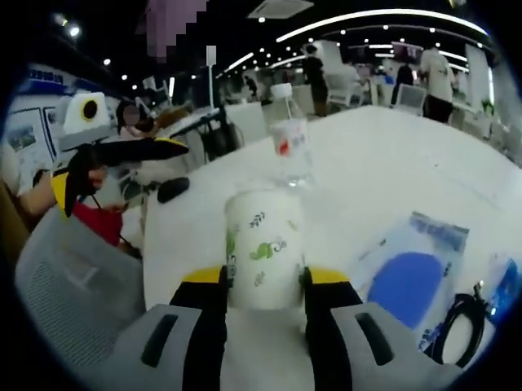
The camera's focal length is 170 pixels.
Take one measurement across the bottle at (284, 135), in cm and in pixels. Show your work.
True span ≈ 5.7 cm
Opposite edges: (272, 137), (307, 132)
Span in pixels = sqrt((307 - 272)^2 + (137 - 132)^2) = 35 px
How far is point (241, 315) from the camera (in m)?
0.144
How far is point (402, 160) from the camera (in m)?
0.293
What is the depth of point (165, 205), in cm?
36.8
